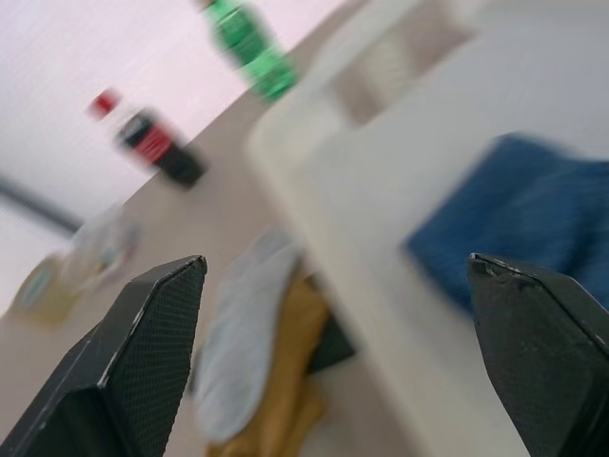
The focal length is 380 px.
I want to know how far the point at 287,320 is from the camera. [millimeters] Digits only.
256
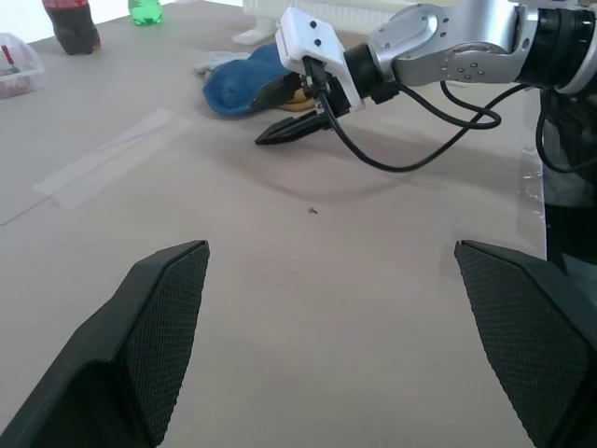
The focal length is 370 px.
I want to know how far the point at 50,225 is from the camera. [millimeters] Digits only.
281
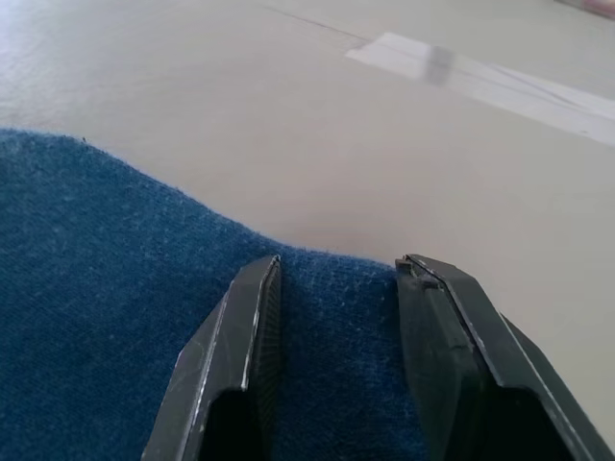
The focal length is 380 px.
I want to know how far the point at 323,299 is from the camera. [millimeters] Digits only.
90
